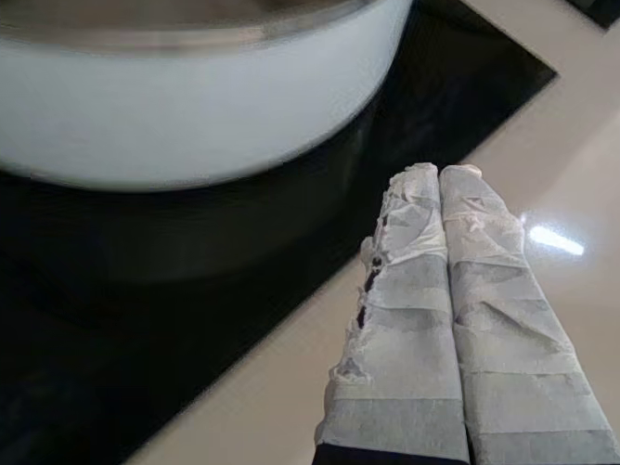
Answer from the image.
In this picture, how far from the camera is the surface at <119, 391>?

278 mm

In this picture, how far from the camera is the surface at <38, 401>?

273 mm

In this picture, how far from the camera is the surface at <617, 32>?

456 mm

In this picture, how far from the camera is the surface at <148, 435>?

269 mm

